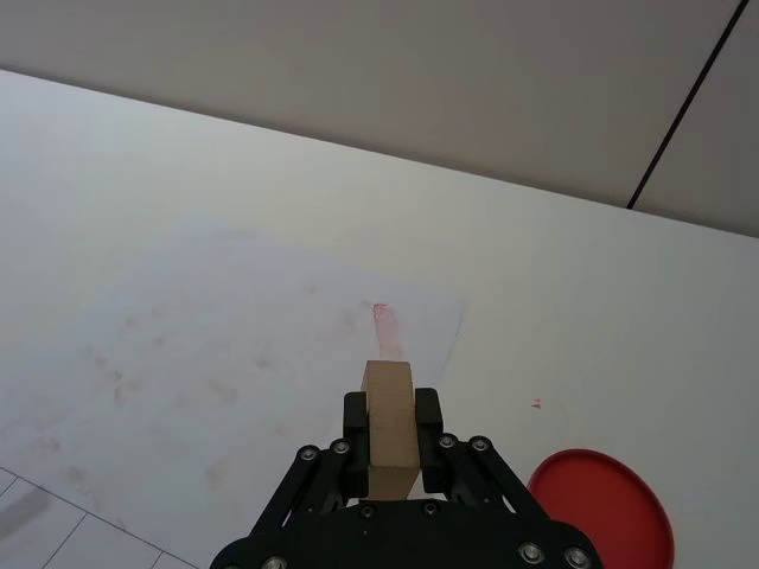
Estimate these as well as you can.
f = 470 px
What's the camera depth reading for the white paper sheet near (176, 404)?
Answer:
243 millimeters
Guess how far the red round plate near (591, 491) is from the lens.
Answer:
222 millimeters
